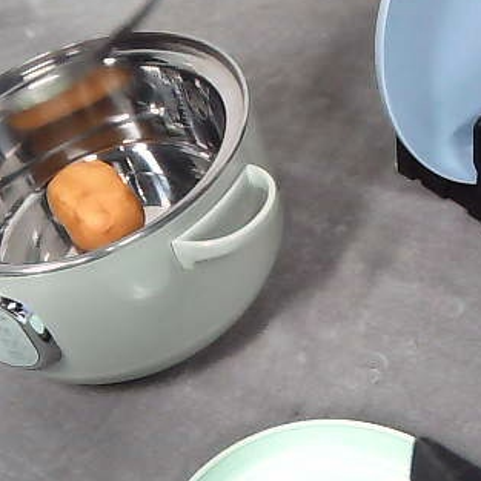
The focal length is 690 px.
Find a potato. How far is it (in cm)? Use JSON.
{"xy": [94, 203], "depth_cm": 47.0}
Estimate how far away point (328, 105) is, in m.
0.63
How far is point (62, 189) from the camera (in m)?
0.49
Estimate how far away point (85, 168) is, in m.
0.49
